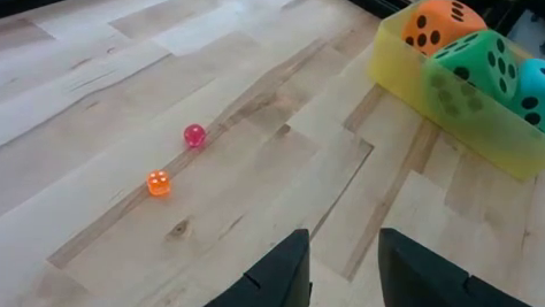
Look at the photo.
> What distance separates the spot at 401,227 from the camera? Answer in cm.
32.3 centimeters.
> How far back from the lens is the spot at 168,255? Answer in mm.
264 millimeters.
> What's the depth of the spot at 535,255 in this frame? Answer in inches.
13.1 inches.
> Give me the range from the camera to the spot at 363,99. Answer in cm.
43.9 centimeters.
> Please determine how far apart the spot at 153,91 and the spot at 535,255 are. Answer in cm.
40.3 centimeters.
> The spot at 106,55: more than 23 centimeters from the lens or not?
Yes.
